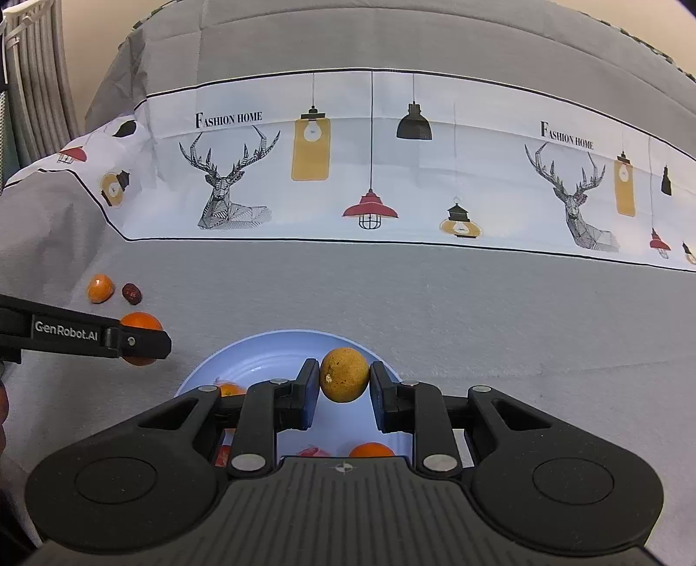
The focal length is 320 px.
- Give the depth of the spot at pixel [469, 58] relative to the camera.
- 424mm
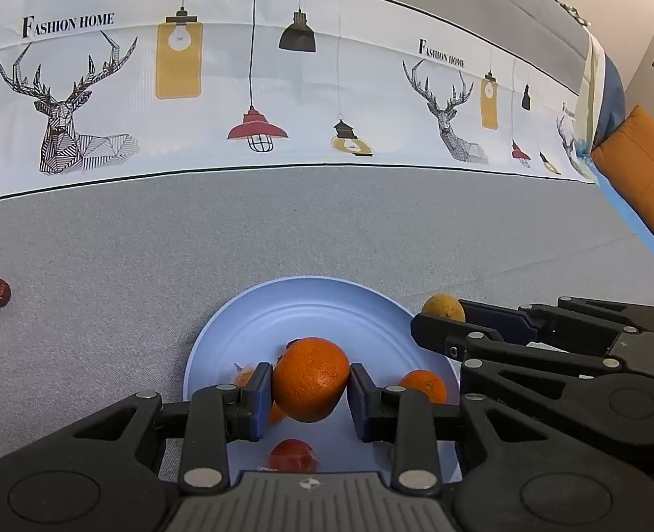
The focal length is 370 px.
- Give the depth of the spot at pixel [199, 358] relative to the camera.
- 220mm
